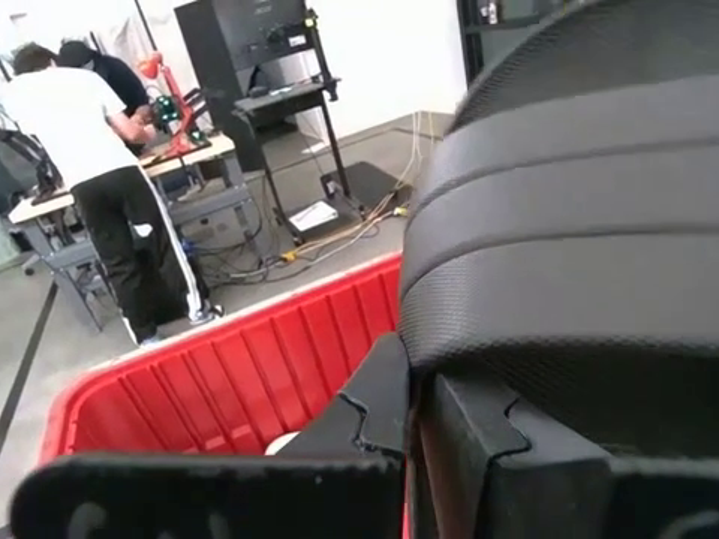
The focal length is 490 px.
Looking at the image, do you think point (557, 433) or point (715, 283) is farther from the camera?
point (715, 283)

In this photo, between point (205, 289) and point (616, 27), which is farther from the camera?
point (205, 289)

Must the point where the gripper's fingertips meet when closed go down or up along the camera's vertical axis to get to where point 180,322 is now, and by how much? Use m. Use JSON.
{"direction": "down", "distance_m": 0.285}

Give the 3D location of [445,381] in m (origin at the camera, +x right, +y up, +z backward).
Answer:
(0.014, -0.018, -0.080)

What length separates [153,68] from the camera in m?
2.883

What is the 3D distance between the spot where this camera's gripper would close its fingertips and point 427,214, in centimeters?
4.0

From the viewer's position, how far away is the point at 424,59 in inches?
199.76

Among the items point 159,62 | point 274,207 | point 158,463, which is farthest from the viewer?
point 274,207

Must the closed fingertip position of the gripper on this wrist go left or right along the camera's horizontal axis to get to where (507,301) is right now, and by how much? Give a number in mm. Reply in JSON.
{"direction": "right", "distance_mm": 22}

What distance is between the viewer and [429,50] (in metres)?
5.059

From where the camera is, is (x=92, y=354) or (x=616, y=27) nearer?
(x=616, y=27)

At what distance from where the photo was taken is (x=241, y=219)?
11.011 ft

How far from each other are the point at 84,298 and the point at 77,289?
79 millimetres

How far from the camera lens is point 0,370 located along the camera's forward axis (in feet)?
9.468

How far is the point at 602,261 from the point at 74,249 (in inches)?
124.67

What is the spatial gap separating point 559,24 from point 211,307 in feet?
9.210

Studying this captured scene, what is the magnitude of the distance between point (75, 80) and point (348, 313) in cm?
253.3

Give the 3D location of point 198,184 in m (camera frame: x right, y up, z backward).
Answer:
(-1.125, 0.590, -3.369)

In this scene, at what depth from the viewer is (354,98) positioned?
16.324 feet

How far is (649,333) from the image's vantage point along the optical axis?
90 millimetres

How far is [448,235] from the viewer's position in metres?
0.118

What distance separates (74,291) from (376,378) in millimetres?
3383

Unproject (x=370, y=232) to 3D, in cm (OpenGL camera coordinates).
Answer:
(7.4, 24.7, -328.3)

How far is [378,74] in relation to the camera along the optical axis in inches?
195.89

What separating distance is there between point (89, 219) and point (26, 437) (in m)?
1.082

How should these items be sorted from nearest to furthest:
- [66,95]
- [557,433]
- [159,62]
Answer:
[557,433], [66,95], [159,62]

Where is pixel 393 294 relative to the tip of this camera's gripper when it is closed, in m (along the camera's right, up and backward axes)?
(0.031, -0.009, -0.465)
